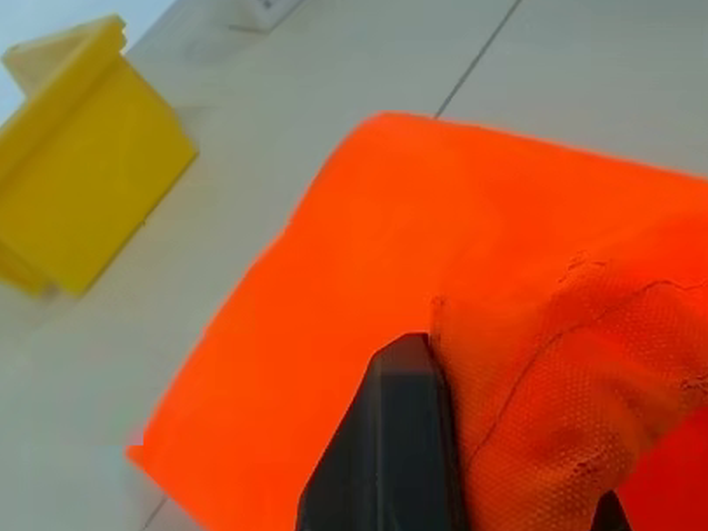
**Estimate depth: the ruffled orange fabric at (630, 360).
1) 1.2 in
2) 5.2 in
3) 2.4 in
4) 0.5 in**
3)

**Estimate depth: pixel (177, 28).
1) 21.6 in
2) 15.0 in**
1)

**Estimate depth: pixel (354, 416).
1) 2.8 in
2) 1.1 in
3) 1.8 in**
1)

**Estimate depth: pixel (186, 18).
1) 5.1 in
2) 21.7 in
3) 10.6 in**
2)

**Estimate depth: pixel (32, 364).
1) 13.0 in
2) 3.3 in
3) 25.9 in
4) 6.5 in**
1)

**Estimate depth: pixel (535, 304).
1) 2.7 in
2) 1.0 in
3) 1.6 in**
1)

